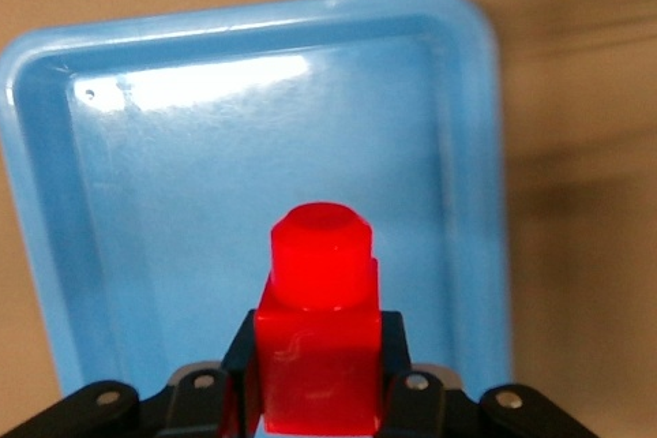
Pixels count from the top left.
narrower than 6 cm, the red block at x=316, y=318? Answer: Yes.
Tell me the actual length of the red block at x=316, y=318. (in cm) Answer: That's around 6.0 cm.
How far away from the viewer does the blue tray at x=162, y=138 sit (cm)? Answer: The depth is 30.5 cm.
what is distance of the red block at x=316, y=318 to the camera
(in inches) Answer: I'd say 5.1 in.
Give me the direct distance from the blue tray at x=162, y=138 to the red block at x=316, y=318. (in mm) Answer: Approximately 209 mm.
